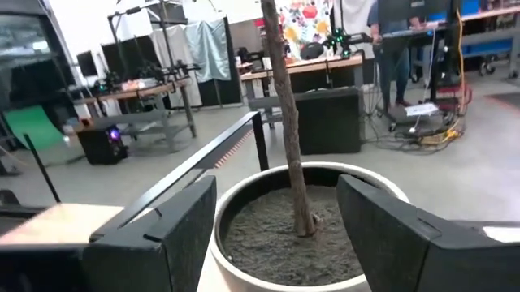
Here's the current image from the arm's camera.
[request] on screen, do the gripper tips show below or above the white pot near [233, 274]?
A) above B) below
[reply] A) above
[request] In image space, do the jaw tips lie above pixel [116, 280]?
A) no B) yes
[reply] B) yes
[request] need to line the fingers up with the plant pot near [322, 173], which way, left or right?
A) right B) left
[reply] A) right
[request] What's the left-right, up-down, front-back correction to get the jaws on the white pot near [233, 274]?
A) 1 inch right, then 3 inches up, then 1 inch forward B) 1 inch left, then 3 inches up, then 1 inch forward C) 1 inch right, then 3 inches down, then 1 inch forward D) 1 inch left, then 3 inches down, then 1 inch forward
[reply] D) 1 inch left, then 3 inches down, then 1 inch forward
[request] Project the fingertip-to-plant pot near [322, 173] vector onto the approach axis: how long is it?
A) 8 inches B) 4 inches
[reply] B) 4 inches
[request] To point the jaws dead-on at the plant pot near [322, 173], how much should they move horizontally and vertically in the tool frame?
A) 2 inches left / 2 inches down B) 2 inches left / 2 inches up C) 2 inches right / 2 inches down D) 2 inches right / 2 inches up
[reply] C) 2 inches right / 2 inches down
